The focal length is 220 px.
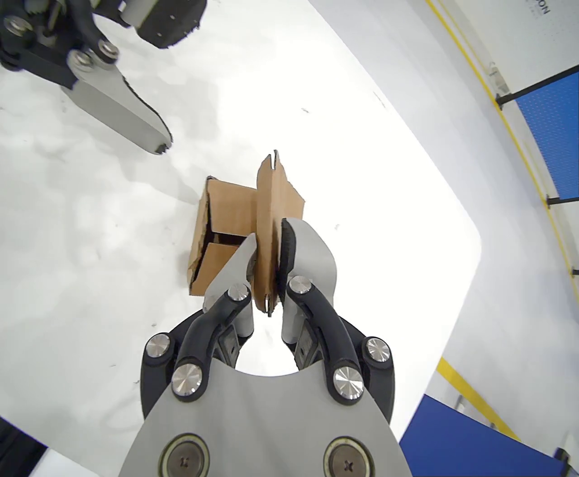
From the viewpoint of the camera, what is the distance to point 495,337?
159.4cm

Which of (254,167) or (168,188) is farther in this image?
(254,167)

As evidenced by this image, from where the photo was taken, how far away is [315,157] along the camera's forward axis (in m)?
0.29

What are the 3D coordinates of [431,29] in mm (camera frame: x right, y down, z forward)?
(1287, -1660, 1570)

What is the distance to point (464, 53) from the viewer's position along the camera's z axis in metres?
1.74

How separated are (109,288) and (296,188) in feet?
0.73

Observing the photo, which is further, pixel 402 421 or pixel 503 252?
pixel 503 252

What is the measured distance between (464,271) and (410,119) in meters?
1.35

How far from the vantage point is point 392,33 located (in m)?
1.36

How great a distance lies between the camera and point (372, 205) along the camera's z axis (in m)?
0.32

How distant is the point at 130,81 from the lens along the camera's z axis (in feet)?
0.72

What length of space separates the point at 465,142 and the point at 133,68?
7.155 ft

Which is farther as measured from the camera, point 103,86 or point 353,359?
point 103,86

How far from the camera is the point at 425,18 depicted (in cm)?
155.8

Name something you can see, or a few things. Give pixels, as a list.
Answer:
- carton (217,235)

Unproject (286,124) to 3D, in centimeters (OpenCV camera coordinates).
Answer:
(1.3, -13.9, 27.9)

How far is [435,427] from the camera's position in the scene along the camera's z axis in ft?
2.15

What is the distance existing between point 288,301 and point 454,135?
210.3 centimetres
